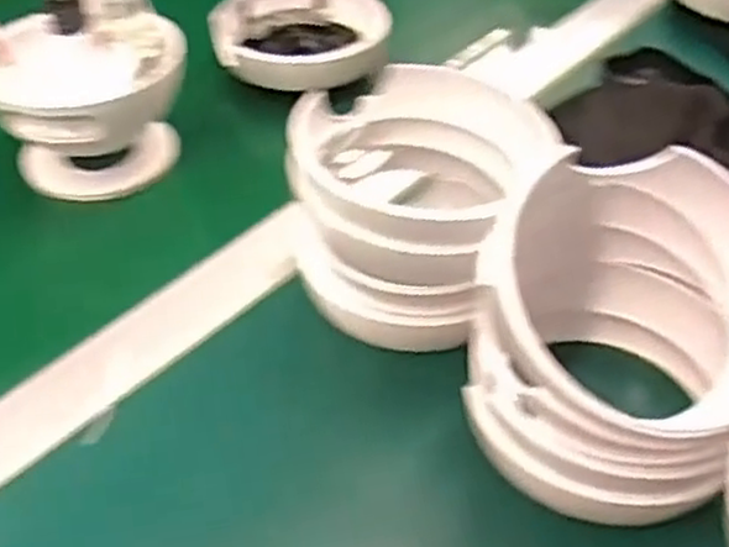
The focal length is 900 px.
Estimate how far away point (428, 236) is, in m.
0.398
